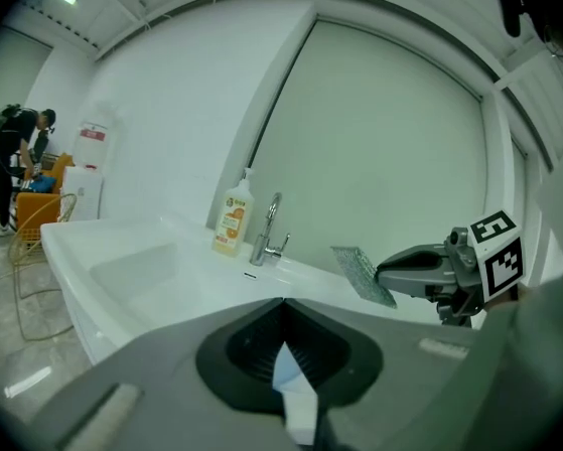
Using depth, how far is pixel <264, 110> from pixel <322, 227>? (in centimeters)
roughly 63.8 cm
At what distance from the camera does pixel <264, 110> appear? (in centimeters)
I'd estimate 63.9 cm.
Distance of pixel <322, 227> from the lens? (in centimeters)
I'd estimate 66.4 cm.
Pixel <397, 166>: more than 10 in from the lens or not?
Yes.
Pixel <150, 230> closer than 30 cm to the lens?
No.
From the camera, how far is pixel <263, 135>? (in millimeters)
Somewhere near 677 mm.
